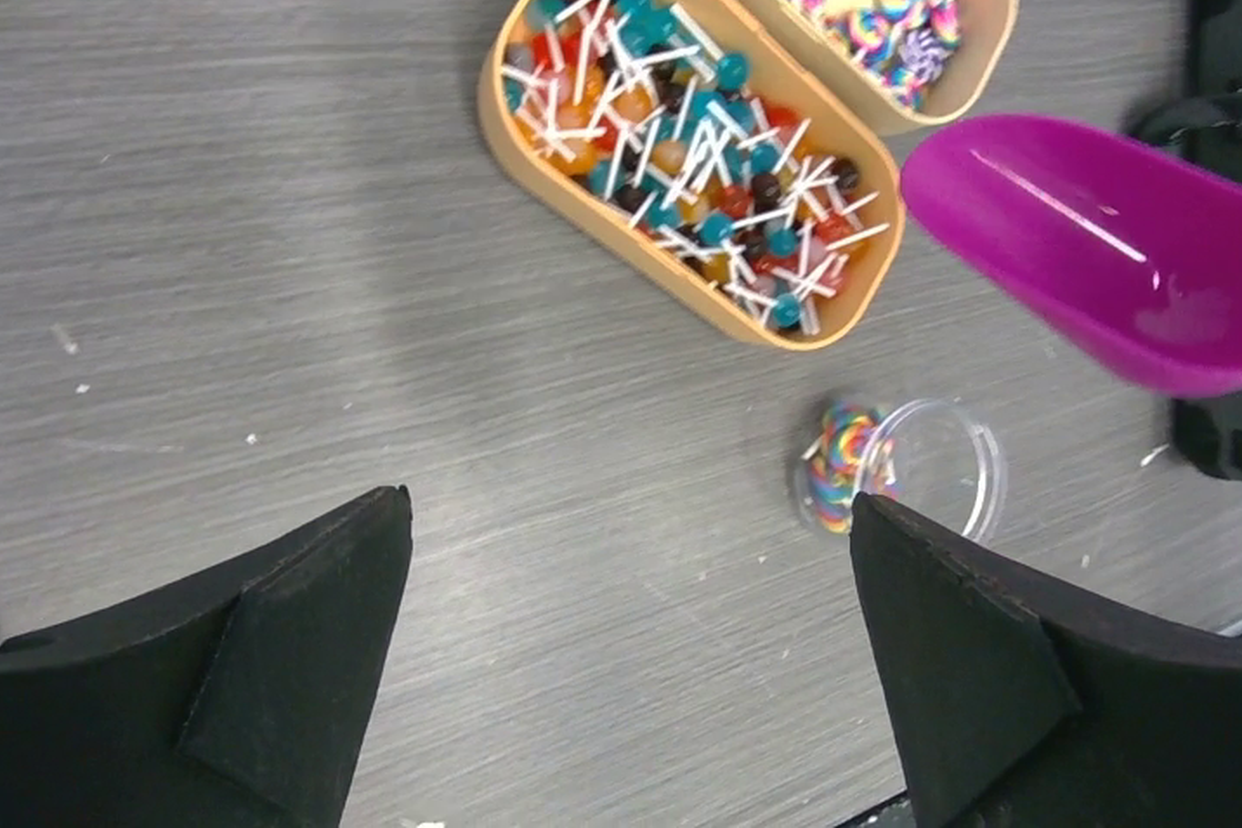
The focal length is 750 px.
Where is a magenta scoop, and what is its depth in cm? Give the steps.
Position in the image: (1196, 282)
Edge pixels: (1107, 366), (1190, 166)
Size in the image = sqrt((1190 - 1107)^2 + (366 - 166)^2) = 217 px
True size: about 5.8 cm
Distance from the camera = focal length * true size / size in the image = 750 * 5.8 / 217 = 20.0 cm
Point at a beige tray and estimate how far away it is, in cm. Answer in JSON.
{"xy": [781, 80], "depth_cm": 32.1}
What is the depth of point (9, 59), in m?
0.24
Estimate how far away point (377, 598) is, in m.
0.13
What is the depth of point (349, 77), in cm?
28.2
